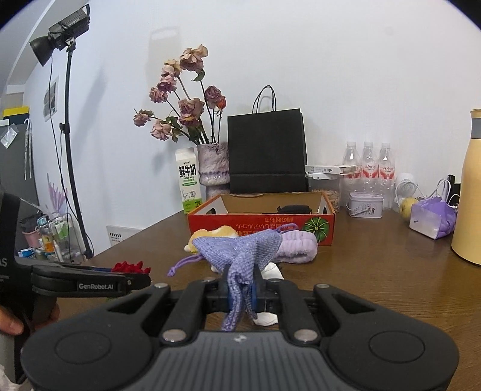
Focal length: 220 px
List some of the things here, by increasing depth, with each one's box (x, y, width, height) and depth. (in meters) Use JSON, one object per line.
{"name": "yellow plush toy", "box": [184, 226, 55, 27], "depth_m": 0.432}
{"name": "small white tin box", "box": [348, 192, 35, 26], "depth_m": 0.583}
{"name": "clear plastic bottle", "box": [378, 143, 17, 66], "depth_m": 0.602}
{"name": "clear plastic bottle", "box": [361, 142, 18, 51], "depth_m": 0.622}
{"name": "clear plastic bottle", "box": [341, 141, 20, 64], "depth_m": 0.662}
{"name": "black paper bag", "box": [228, 86, 79, 108], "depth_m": 0.679}
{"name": "red cardboard box", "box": [187, 192, 148, 54], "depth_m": 0.715}
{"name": "flower vase", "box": [197, 143, 33, 57], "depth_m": 0.739}
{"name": "milk carton", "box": [175, 147, 27, 67], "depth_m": 0.754}

